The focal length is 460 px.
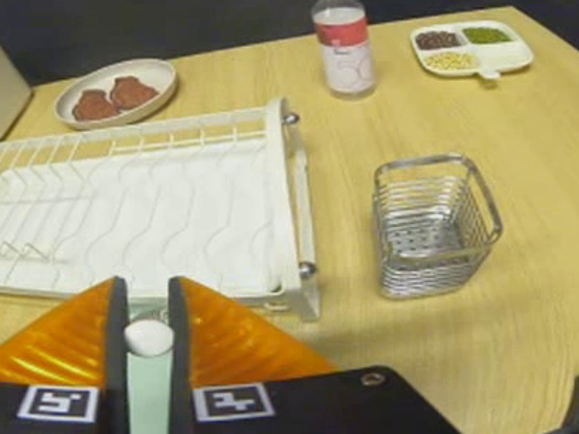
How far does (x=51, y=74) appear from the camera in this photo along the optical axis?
777 mm

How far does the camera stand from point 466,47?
572 millimetres

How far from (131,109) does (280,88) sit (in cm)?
20.6

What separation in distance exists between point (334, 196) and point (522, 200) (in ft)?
0.611

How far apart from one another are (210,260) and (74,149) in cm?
31.1

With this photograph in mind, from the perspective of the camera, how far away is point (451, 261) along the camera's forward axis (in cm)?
30.8

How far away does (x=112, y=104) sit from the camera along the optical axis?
0.621 meters

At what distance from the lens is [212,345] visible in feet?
0.353

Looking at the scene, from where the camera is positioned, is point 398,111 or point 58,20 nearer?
point 398,111

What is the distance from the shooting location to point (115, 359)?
0.320ft

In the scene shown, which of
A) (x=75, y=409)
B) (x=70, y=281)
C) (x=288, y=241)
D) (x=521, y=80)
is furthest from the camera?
(x=521, y=80)

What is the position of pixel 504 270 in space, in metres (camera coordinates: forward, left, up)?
(0.352, -0.179, -0.057)

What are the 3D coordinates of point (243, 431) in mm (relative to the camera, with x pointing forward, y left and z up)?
(73, 4, -43)

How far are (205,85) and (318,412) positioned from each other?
63.0 cm

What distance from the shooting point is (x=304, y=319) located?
0.350 meters

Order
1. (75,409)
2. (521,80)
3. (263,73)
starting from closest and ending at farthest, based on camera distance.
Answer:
(75,409)
(521,80)
(263,73)

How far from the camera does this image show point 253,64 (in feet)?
2.178

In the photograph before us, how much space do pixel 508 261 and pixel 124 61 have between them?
0.724 m

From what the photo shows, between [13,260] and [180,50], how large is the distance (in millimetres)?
515

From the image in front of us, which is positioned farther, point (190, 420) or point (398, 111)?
point (398, 111)

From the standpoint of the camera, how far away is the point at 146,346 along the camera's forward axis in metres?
0.118

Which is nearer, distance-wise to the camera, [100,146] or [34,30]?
[100,146]

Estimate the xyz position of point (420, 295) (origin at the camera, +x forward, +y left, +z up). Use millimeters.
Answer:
(353, -105, -72)
